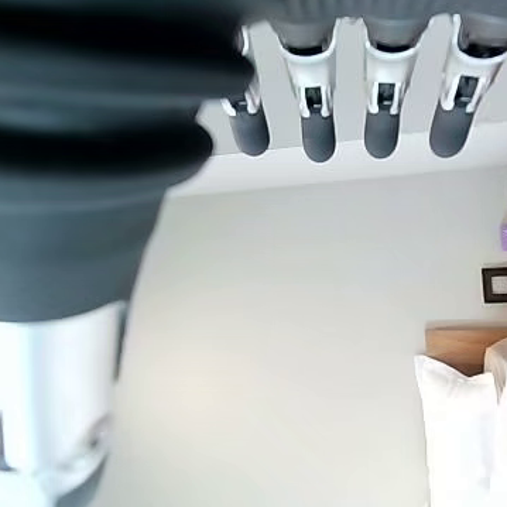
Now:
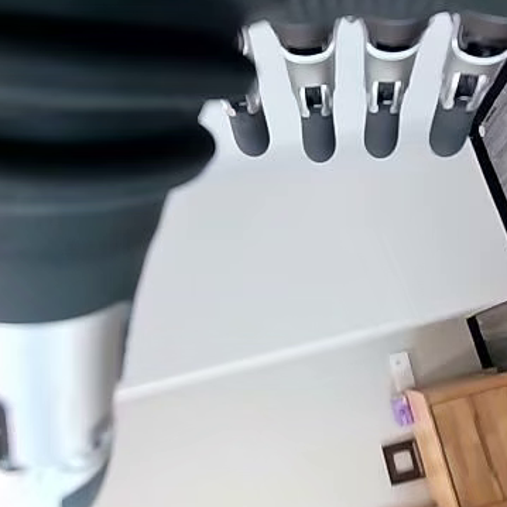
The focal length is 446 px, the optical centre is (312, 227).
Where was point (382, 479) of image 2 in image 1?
[476, 296]
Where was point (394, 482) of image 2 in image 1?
[488, 300]
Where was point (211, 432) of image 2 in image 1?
[316, 223]
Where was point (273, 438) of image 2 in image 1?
[372, 238]
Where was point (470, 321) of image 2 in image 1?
out of view
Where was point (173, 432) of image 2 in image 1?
[283, 217]
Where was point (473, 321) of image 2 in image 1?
out of view
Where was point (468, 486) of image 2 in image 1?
out of view
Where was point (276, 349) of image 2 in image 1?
hidden
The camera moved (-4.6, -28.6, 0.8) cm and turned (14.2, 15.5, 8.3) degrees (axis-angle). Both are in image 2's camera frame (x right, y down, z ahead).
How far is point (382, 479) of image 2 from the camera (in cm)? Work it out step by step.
Same point in image 1: (476, 296)
Lens distortion: small
Corrected for the turn = (476, 296) rotated by (-14.2, -15.5, -8.3) degrees = (371, 391)
Parallax in y = 391 − 479 = -88 px
Pixels from centre = 391 − 227 = 164 px
Depth = (focal length × move down − pixels from centre × move ahead) / parallax = (446 × (-28.6) − 164 × 0.8) / (-88) = (-12755.6 − 131.2) / (-88) = -12886.8 / (-88) = 146.4 cm
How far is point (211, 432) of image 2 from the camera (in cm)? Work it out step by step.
Same point in image 1: (316, 223)
Lens distortion: small
Corrected for the turn = (316, 223) rotated by (-14.2, -15.5, -8.3) degrees = (198, 346)
Parallax in y = 346 − 432 = -86 px
Pixels from centre = 346 − 227 = 119 px
Depth = (focal length × move down − pixels from centre × move ahead) / parallax = (446 × (-28.6) − 119 × 0.8) / (-86) = (-12755.6 − 95.2) / (-86) = -12850.8 / (-86) = 149.4 cm
